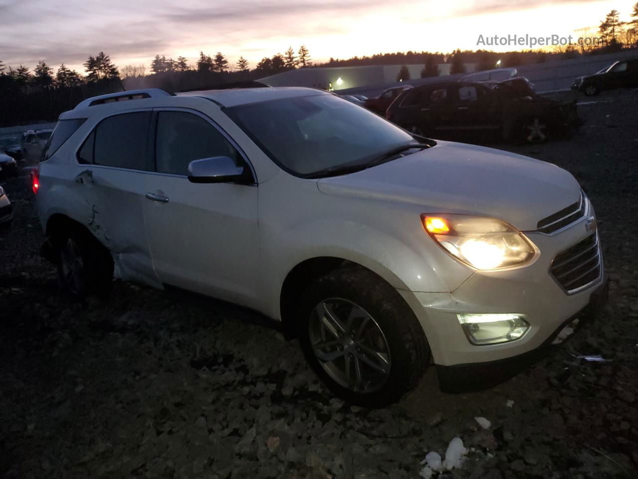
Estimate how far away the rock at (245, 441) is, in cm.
283.0
